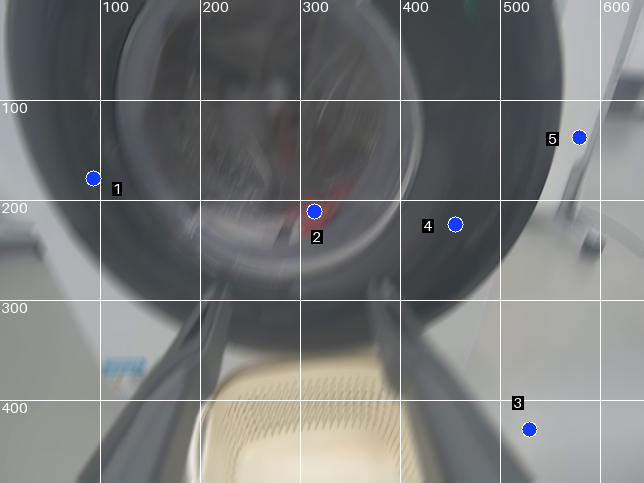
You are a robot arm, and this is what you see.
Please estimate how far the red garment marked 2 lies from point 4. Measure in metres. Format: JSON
{"answer_m": 0.156}
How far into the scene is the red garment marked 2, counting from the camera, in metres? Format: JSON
{"answer_m": 0.421}
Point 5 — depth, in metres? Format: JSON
{"answer_m": 0.957}
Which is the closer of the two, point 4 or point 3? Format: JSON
{"answer": "point 4"}
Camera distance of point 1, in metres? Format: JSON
{"answer_m": 0.320}
